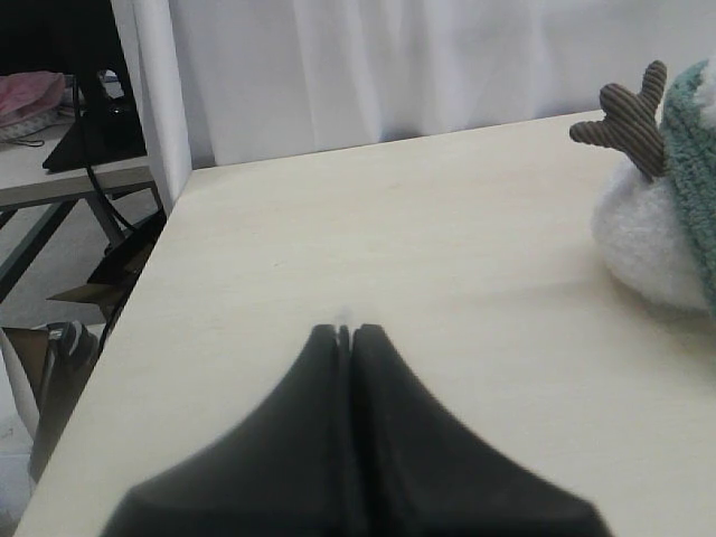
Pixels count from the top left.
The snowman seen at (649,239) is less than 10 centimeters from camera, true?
no

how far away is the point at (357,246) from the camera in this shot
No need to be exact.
~49 centimeters

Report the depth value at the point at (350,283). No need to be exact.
~45 centimeters

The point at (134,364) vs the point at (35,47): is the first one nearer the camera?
yes

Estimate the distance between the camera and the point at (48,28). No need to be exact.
~85 centimeters

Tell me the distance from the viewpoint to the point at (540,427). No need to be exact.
~31 centimeters

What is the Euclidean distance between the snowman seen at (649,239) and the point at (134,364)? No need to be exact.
~36 centimeters

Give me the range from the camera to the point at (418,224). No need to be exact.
~51 centimeters

